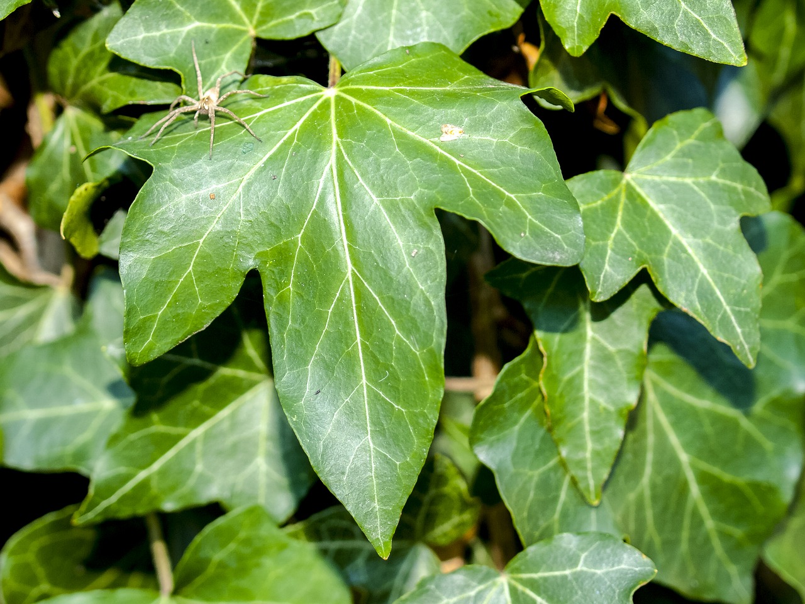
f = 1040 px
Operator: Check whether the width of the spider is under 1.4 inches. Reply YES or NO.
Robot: YES.
